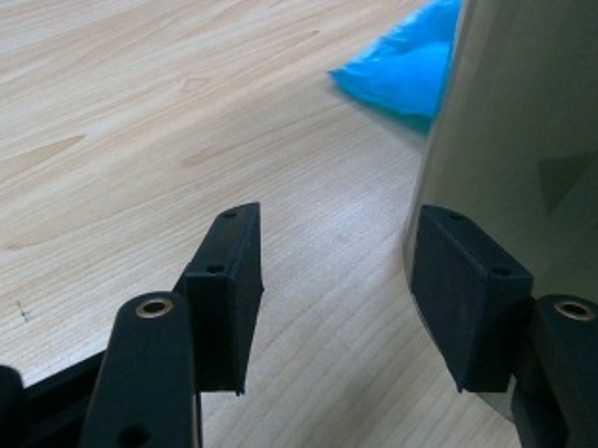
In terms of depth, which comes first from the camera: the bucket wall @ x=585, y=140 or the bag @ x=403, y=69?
the bucket wall
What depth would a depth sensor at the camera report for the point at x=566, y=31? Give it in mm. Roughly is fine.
about 93 mm
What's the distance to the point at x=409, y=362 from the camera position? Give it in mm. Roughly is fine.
about 168 mm
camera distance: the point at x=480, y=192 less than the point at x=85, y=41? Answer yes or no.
yes
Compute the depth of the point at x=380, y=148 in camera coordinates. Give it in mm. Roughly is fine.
about 236 mm
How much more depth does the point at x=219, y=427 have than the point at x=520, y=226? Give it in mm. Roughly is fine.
about 24 mm
